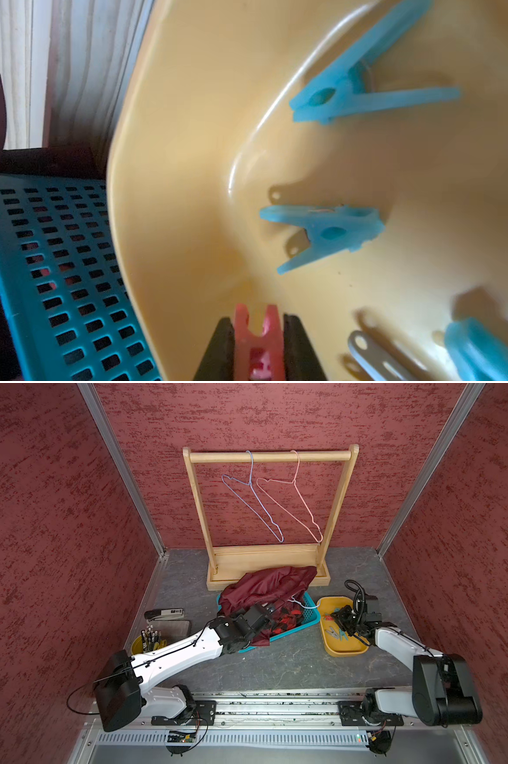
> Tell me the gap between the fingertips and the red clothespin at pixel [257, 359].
Roughly 1.4 centimetres.
